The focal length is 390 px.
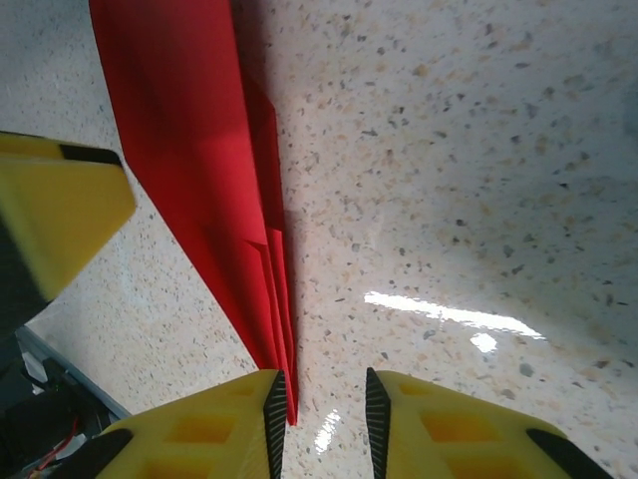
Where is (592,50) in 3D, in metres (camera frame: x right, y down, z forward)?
(0.056, -0.040, 0.080)

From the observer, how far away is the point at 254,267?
0.158 m

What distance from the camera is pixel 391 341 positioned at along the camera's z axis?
0.135m

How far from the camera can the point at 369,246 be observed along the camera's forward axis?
0.131 meters

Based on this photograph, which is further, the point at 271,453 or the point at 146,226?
the point at 146,226

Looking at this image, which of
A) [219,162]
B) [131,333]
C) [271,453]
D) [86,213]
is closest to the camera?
[271,453]

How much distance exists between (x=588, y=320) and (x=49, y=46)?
1.109 ft

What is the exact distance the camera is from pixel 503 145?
96mm

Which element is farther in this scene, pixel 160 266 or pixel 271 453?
pixel 160 266

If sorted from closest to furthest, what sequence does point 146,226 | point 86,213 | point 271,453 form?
point 271,453 < point 86,213 < point 146,226

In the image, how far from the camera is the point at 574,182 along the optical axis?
0.289ft

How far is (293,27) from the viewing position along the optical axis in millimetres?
127

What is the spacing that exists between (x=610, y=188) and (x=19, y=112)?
1.426ft

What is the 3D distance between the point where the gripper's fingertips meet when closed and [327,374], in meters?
0.071

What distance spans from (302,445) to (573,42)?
18.5 centimetres

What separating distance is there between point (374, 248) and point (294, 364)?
72 millimetres

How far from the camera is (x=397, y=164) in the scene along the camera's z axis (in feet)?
0.381

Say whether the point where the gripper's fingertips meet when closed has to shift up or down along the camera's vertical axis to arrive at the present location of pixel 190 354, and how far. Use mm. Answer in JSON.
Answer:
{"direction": "down", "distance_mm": 34}

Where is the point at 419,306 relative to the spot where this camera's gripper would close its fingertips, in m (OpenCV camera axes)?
(0.030, -0.015, 0.031)

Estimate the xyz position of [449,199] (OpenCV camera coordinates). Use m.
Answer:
(0.036, -0.012, 0.108)

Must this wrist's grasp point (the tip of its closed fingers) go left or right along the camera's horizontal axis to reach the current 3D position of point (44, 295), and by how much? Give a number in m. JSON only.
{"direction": "left", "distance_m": 0.068}

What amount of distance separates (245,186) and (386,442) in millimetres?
106

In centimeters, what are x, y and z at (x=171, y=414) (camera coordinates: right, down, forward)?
(-2.6, 3.0, 6.7)

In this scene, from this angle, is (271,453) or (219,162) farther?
(219,162)

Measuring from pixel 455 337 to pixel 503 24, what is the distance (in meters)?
0.084

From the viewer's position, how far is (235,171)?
15.0cm

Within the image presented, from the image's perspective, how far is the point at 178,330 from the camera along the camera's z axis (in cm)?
24.4
